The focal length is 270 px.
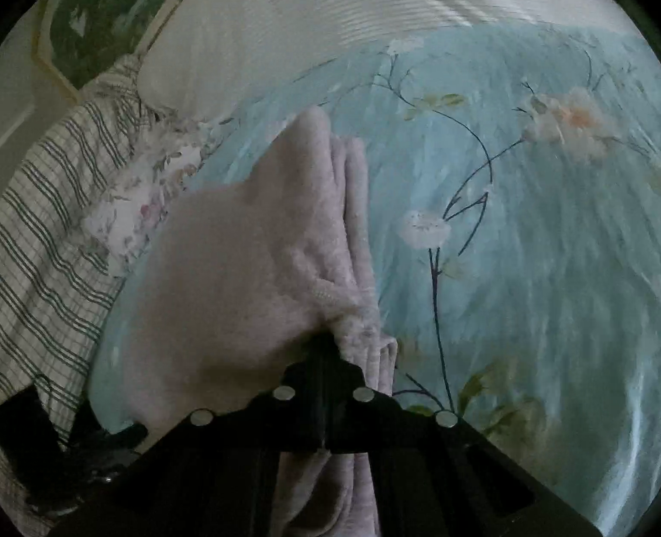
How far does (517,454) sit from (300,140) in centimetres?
21.0

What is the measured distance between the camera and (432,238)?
14.7cm

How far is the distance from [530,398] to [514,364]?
0.018 metres

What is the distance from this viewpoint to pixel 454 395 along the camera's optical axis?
0.097 meters

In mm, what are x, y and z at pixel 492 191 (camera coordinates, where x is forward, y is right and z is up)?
(143, 105, 50)

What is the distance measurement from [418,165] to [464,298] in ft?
0.380

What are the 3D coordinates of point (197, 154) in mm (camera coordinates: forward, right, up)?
(527, -313, 272)

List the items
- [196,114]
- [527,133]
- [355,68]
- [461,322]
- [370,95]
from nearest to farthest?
1. [461,322]
2. [527,133]
3. [370,95]
4. [355,68]
5. [196,114]

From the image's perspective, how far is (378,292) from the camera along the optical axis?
0.146 m

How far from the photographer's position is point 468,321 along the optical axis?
11.1 cm

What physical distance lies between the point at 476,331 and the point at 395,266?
0.197ft

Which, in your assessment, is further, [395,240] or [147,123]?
[147,123]

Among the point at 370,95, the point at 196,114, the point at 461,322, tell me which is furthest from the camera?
the point at 196,114

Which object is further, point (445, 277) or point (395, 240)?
point (395, 240)

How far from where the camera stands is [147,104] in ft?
1.708

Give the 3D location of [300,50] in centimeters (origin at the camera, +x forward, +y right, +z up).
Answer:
(36.2, -5.2, 40.2)

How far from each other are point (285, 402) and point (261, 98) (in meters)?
0.589

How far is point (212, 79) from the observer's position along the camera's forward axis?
1.435 ft

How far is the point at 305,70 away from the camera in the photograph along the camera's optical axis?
40.0cm

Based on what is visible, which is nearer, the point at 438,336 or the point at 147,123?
the point at 438,336

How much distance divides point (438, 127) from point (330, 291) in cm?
18.5

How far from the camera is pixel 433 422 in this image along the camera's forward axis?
0.063 m

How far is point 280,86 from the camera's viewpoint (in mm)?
443
